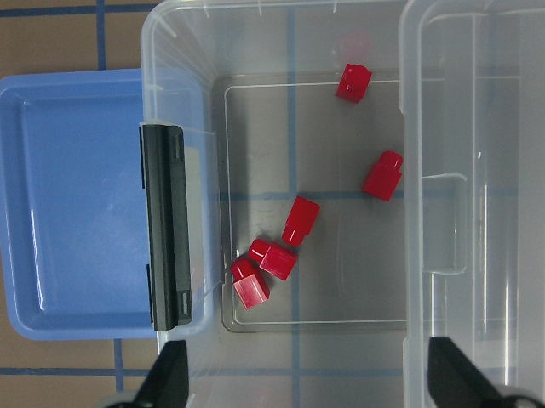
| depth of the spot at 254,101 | 49 centimeters. |
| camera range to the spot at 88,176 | 51 centimeters. |
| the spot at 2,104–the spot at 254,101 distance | 31 centimeters. |
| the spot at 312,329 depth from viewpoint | 51 centimeters. |
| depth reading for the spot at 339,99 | 49 centimeters. |
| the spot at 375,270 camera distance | 50 centimeters. |
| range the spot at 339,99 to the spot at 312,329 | 29 centimeters. |
